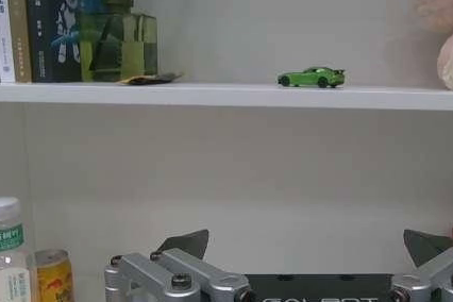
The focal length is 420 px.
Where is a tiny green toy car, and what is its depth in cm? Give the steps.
Location: (312, 79)
Endpoints: (277, 78), (345, 78)
Span in the image = 345 − 277 = 68 px
Physical span ≈ 8.3 cm
Distance from the camera = focal length × physical span ÷ span in the image = 420 × 8.3 ÷ 68 = 51.3 cm
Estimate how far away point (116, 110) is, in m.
0.691
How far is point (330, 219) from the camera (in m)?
0.720
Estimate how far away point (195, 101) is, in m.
0.446
